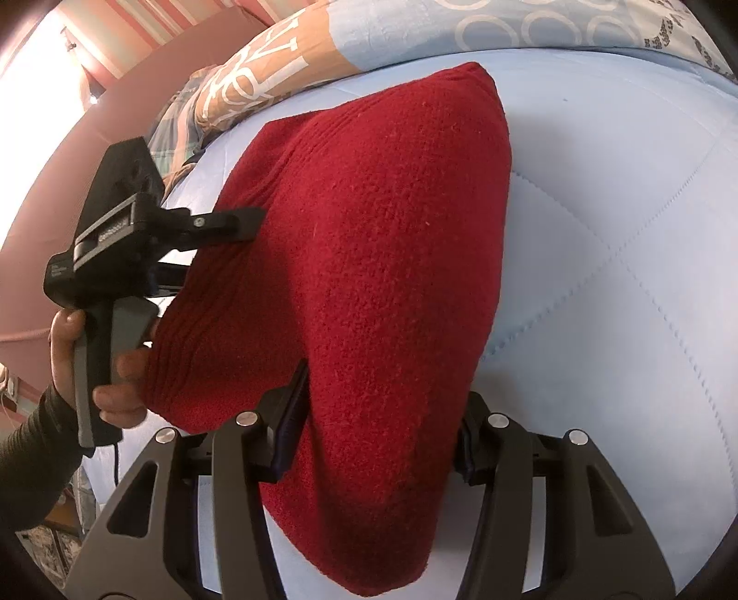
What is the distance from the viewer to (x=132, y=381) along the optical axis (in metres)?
0.124

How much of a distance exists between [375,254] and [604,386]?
114mm

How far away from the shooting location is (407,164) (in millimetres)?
97

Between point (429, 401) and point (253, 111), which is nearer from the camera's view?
point (429, 401)

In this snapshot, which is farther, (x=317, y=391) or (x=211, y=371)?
(x=211, y=371)

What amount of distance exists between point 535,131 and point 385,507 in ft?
0.811

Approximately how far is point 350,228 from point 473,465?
8.3 cm

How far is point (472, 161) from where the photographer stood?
0.103m

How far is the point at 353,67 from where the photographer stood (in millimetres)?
385

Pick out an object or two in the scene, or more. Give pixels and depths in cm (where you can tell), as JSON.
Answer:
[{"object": "red knitted garment", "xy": [392, 258], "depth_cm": 8.9}, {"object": "light blue quilted mattress", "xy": [622, 276]}, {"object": "brown-pink headboard", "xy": [92, 153]}]

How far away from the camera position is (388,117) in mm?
111

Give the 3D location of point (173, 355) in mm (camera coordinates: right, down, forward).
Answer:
(-114, 35, 135)

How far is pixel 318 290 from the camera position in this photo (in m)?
0.096

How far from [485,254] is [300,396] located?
82 mm

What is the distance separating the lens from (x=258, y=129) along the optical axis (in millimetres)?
486

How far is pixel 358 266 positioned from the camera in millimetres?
91

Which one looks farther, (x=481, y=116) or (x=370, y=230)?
(x=481, y=116)

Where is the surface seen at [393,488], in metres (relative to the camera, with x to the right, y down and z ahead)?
(0.007, 0.056, 0.069)
